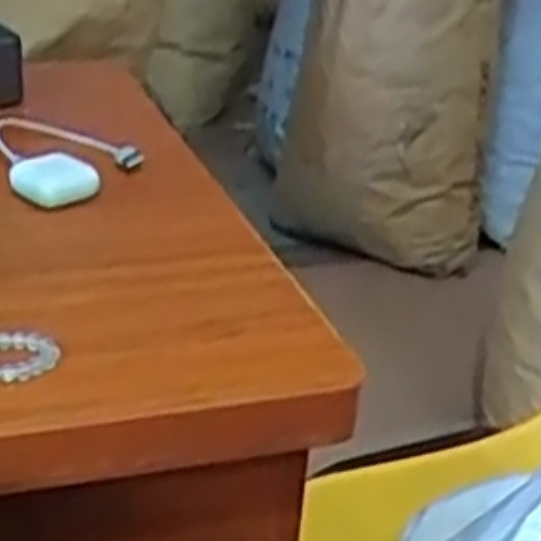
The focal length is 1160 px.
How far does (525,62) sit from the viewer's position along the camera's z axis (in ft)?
6.046

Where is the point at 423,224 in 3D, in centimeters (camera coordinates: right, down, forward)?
(23.7, -7.0, 181.4)

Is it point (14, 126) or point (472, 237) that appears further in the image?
point (472, 237)

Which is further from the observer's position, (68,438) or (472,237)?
(472,237)

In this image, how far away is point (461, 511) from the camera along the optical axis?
2.668 feet

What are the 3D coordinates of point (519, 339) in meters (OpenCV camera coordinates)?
(0.278, 0.077, 1.304)

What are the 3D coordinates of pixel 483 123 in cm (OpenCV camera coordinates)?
(33.2, -22.8, 184.1)

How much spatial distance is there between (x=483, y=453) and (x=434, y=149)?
0.889m

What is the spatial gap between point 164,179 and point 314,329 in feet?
0.606

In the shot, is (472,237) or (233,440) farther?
(472,237)

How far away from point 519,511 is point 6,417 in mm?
341

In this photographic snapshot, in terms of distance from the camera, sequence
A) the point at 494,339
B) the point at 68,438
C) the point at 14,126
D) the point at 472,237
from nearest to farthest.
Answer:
the point at 68,438, the point at 14,126, the point at 494,339, the point at 472,237

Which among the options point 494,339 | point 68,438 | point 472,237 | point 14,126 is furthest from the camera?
point 472,237

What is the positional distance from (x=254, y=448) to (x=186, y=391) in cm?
4.3

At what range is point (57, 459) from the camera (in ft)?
1.585

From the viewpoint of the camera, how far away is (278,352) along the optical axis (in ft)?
1.773

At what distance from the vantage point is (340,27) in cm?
175.2

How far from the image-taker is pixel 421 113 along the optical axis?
1749mm

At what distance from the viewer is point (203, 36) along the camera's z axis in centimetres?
222.6

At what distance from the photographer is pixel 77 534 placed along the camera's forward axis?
1.715 ft

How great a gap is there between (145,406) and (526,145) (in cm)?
147.5

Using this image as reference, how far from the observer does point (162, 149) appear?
2.410 ft

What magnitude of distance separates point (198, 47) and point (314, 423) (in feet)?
5.776
